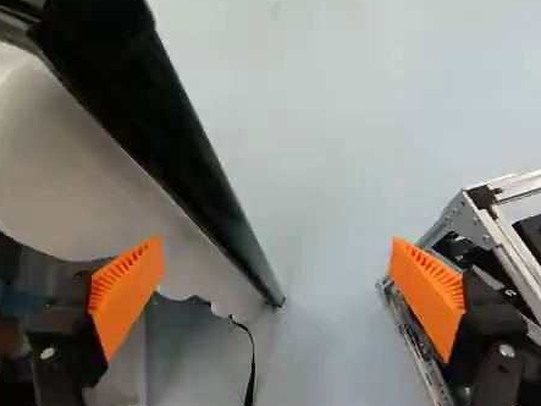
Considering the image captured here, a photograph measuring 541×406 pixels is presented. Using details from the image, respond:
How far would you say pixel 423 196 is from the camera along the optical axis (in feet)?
2.948

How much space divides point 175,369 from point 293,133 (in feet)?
2.604

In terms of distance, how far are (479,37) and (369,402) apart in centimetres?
144.4

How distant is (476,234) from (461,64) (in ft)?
3.824

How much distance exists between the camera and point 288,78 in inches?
46.73

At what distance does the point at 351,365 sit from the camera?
2.377 ft

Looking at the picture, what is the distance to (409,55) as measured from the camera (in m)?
1.173

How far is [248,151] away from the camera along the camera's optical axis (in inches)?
40.94

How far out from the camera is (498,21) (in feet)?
3.971

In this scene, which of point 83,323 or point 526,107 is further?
point 526,107

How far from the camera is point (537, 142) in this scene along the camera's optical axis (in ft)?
3.066

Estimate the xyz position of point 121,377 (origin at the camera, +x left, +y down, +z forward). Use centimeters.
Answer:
(34.0, 39.7, 70.8)

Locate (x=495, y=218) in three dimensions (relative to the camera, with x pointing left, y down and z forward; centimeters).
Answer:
(-22.7, 1.5, 28.8)

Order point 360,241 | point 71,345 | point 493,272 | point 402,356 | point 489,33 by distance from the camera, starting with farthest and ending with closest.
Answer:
point 489,33 → point 360,241 → point 402,356 → point 493,272 → point 71,345

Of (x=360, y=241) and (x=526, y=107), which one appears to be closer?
(x=360, y=241)

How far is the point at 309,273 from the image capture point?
832 mm

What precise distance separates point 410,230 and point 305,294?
0.360 m

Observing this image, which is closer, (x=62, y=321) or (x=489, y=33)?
(x=62, y=321)

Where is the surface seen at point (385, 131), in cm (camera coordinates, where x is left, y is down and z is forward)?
(-41.4, -25.8, 102.0)

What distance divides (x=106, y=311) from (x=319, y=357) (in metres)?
0.714

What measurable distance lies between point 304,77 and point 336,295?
2.825ft

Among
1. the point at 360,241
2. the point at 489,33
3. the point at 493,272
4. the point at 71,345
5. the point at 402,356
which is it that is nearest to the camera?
the point at 71,345

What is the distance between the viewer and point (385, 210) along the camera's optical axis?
889 millimetres
